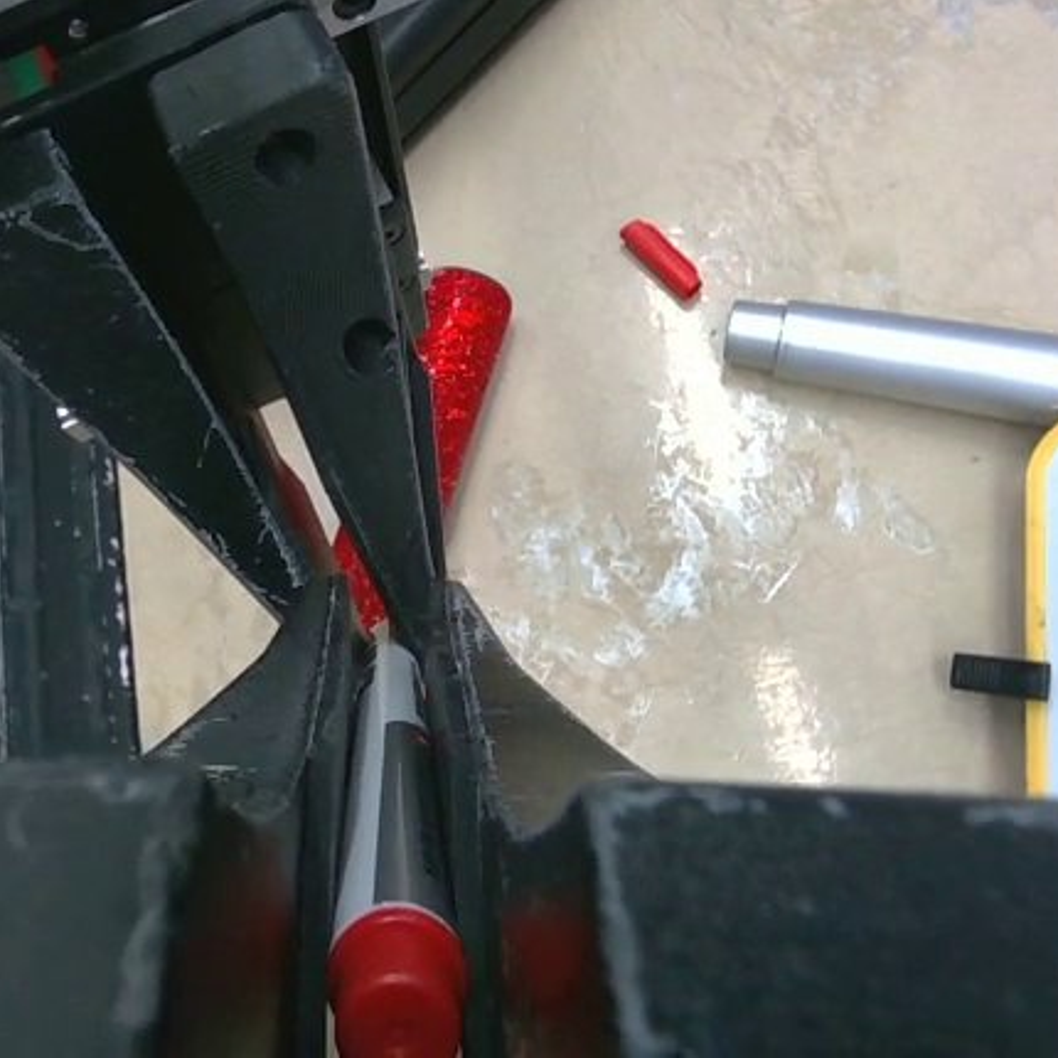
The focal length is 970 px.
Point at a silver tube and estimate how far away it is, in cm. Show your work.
Position in the image: (1014, 375)
Edges: (942, 407), (953, 324)
Apparent size = sqrt((953 - 942)^2 + (407 - 324)^2) = 84 px
True size: about 3.1 cm
Depth = focal length * true size / apparent size = 970 * 3.1 / 84 = 35.8 cm
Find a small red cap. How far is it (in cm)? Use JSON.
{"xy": [397, 965], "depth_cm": 7.5}
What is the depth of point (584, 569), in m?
0.396
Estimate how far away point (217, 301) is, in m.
0.157
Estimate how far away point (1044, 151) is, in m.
0.393
